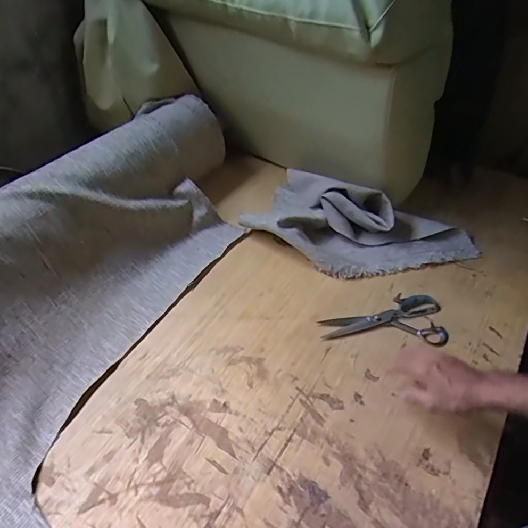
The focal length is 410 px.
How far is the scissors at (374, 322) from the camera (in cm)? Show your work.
Opposite edges: (317, 323), (446, 330)
Real span across the view: about 25.3 cm
Span in pixels = sqrt((446 - 317)^2 + (330 - 323)^2) = 129 px
Distance = focal length * real span / span in pixels = 410 * 25.3 / 129 = 80.4 cm
